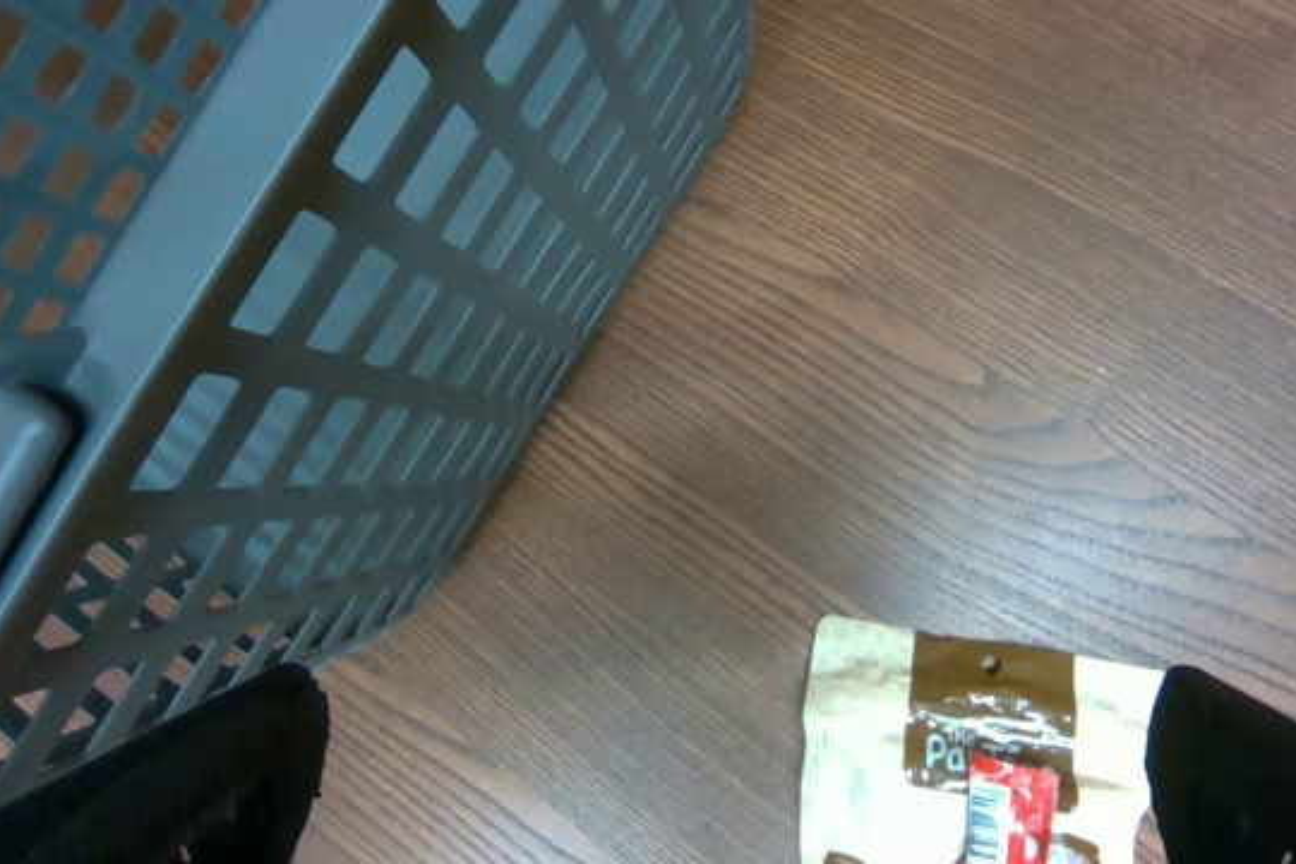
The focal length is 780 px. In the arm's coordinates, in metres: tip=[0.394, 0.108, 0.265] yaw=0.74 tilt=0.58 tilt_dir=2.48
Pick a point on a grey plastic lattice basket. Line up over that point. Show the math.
Grey plastic lattice basket: at (318, 202)
Where the gripper would land: (790, 570)
Offset right in the image ≈ -0.079 m
Offset up in the image ≈ 0.081 m
Image right, in the arm's axes = (cos(yaw), sin(yaw)) = (cos(0.74), sin(0.74)) = (0.738, 0.674)
Image up, in the arm's axes = (-sin(yaw), cos(yaw)) = (-0.674, 0.738)
Move = offset right × image right + offset up × image up = -0.079 × (0.738, 0.674) + 0.081 × (-0.674, 0.738) = (-0.113, 0.007) m
New position = tip + move = (0.394, 0.108) + (-0.113, 0.007) = (0.281, 0.115) m
Distance to move = √((-0.113)² + 0.007²) = 0.113 m
Already lined up (within 0.02 m)? 0.113 ≥ 0.02, so no
